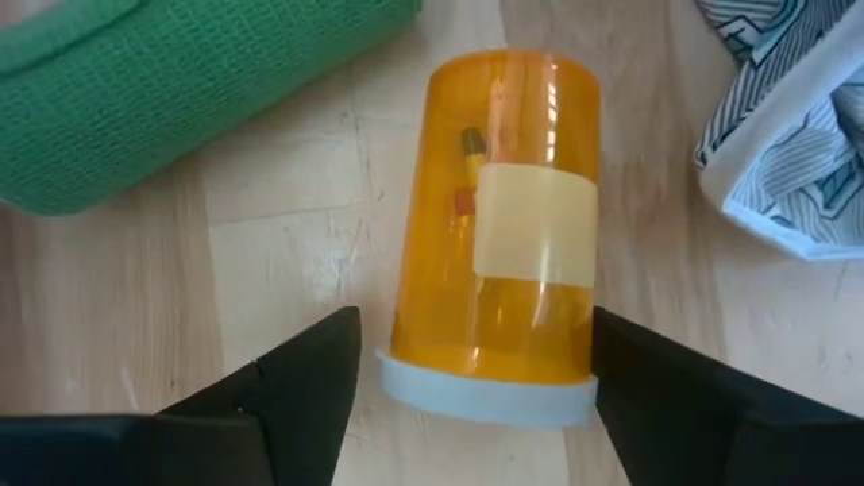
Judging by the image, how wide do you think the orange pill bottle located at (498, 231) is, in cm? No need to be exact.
Around 4 cm across.
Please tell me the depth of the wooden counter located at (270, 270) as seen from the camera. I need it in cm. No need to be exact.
Around 12 cm.
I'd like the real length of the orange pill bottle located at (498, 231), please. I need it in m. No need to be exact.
It measures roughly 0.07 m.
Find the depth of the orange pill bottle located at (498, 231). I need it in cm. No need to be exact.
The depth is 8 cm.
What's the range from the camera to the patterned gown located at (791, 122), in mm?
The camera is 90 mm from the patterned gown located at (791, 122).
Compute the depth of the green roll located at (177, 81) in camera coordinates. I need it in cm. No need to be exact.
That's 9 cm.
